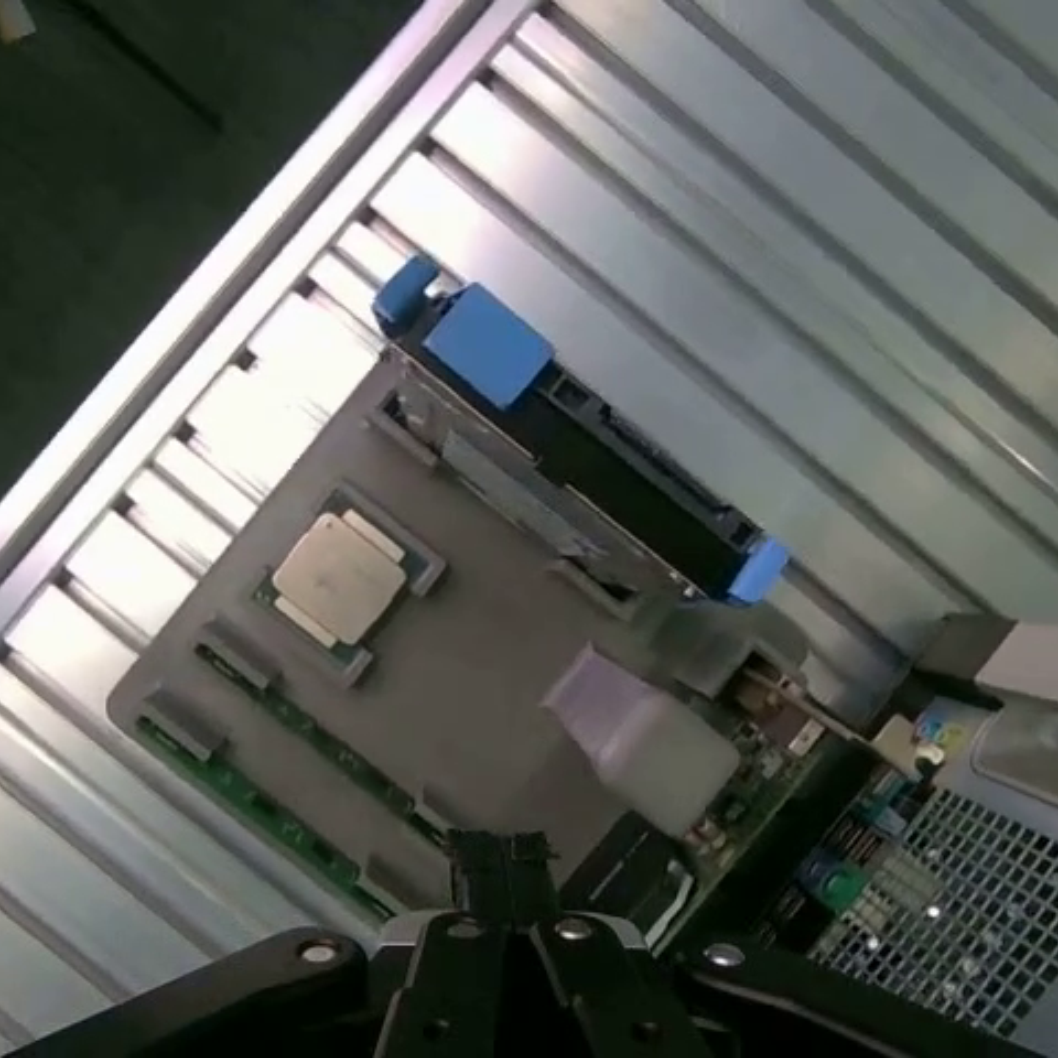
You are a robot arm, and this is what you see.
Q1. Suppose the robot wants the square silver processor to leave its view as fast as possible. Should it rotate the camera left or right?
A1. right

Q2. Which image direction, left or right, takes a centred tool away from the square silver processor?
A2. right

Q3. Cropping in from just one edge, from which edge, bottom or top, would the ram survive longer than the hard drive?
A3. top

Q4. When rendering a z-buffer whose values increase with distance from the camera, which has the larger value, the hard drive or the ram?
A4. the ram

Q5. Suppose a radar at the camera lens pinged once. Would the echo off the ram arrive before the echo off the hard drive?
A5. no

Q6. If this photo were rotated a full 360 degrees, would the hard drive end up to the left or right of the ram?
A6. right

